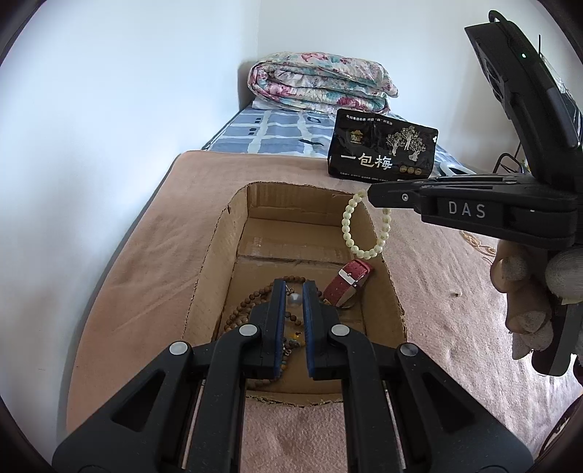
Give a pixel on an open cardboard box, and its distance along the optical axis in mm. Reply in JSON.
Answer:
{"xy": [215, 251], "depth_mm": 221}

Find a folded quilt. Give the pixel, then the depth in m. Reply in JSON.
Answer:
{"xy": [317, 82], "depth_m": 0.893}

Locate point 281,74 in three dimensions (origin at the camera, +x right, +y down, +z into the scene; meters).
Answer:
(-0.047, -0.704, 0.847)

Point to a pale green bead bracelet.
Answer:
[346,226]

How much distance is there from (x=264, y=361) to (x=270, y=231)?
255 mm

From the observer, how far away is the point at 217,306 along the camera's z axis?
209 mm

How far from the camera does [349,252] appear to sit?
29.9 centimetres

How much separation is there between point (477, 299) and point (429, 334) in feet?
0.414

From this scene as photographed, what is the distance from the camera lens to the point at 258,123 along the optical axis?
31.02 inches

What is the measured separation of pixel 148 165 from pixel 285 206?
0.277 m

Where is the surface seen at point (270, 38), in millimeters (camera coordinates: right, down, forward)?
(-141, -1225, 1047)

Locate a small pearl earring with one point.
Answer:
(294, 299)

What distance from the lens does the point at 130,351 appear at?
167 millimetres

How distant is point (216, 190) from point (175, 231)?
0.119 meters

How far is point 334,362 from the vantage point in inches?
2.65

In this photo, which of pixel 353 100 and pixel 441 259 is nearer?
pixel 441 259

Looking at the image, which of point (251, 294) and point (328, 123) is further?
point (328, 123)

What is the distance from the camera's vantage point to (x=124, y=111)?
9.62 inches

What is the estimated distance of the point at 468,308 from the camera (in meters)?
0.236

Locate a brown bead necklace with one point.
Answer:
[248, 306]

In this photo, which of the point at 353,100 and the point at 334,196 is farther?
the point at 353,100

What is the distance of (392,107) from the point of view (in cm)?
134.8

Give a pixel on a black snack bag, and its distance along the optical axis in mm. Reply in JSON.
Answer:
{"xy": [381, 149], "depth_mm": 417}
